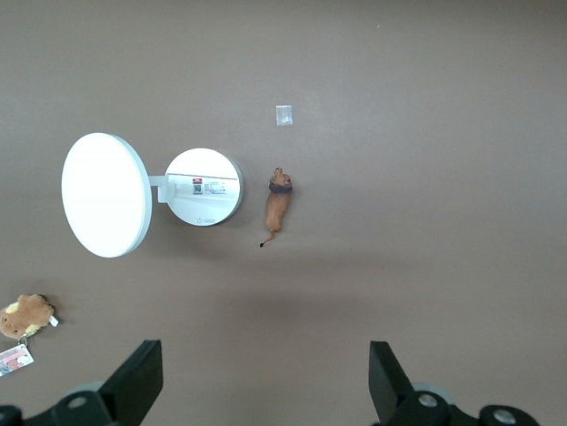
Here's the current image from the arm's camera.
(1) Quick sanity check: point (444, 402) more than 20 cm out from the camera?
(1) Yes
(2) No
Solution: 2
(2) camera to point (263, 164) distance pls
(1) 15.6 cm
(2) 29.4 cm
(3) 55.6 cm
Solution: 3
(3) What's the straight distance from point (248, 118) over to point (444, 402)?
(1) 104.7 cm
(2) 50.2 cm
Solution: 2
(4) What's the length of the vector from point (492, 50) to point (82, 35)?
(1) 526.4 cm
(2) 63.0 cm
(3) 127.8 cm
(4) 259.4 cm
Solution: 2
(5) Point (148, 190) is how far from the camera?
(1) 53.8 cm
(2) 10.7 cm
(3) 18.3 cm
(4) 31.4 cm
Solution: 4
